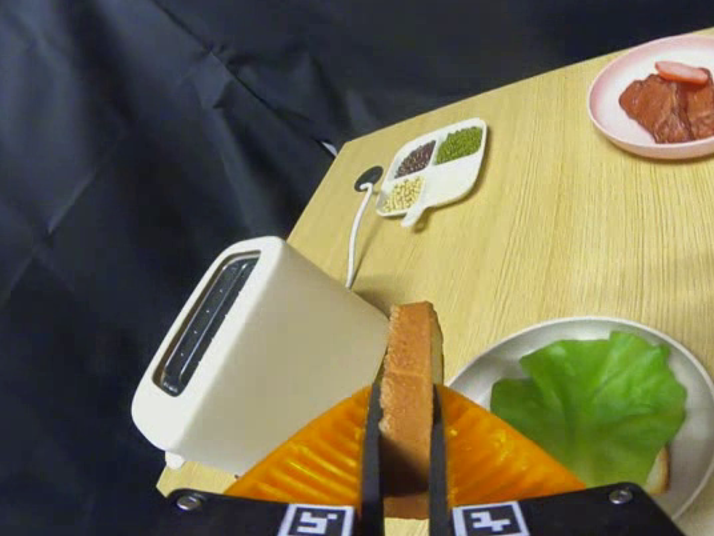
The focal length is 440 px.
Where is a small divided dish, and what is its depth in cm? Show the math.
Position in the image: (438, 159)
Opposite edges: (377, 202), (487, 140)
Span in the image = √((487 - 377)² + (202 - 140)²) = 126 px
Actual span ≈ 17.6 cm
Depth = focal length × actual span / span in the image = 440 × 17.6 / 126 = 61.5 cm
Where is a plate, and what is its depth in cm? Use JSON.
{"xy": [710, 52], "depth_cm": 38.8}
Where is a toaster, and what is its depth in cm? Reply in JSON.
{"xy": [272, 346], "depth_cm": 29.9}
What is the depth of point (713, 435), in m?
0.16
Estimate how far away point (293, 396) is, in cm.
30.2
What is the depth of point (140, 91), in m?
0.94
